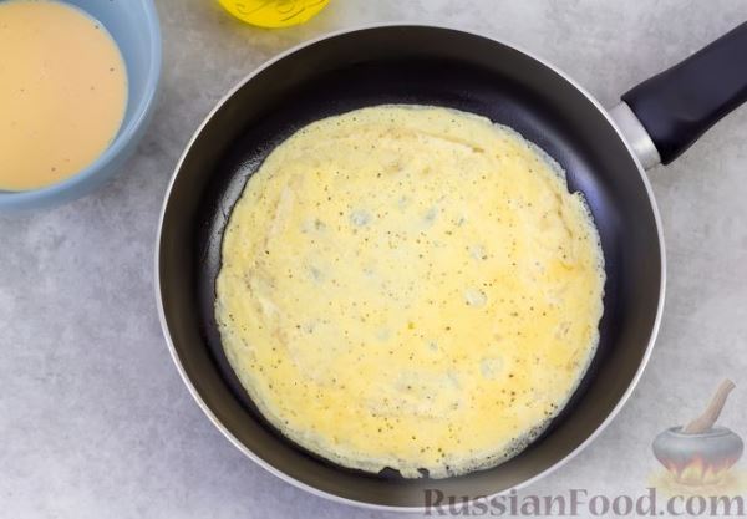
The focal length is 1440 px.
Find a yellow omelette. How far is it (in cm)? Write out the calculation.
Location: (410, 291)
Edges: (223, 261), (596, 317)
Size in the image = sqrt((596 - 223)^2 + (317 - 261)^2) = 377 px
Real size ≈ 18.0 cm
Depth = focal length * real size / size in the image = 1440 * 18.0 / 377 = 68.8 cm
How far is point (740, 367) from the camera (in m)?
0.695
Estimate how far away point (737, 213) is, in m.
0.703
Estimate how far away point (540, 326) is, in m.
0.682
